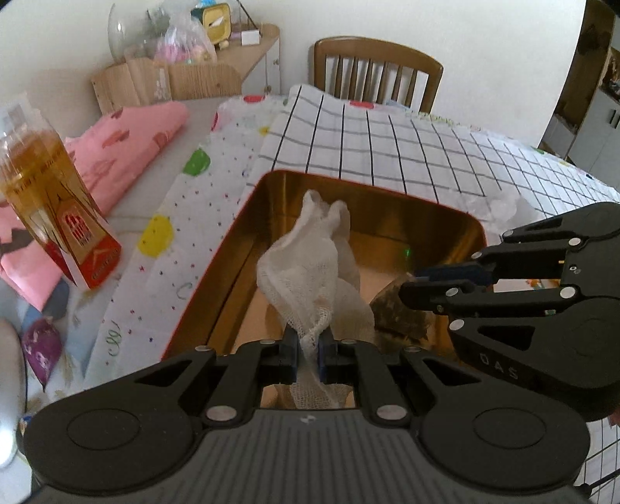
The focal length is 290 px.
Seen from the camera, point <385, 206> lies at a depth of 22.7 cm.
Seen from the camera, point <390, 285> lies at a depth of 21.0 cm.
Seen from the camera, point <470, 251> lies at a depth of 20.9 cm.
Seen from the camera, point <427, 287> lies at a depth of 15.4 cm.
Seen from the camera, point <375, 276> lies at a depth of 24.0 cm.
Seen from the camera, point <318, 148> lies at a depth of 34.8 cm.
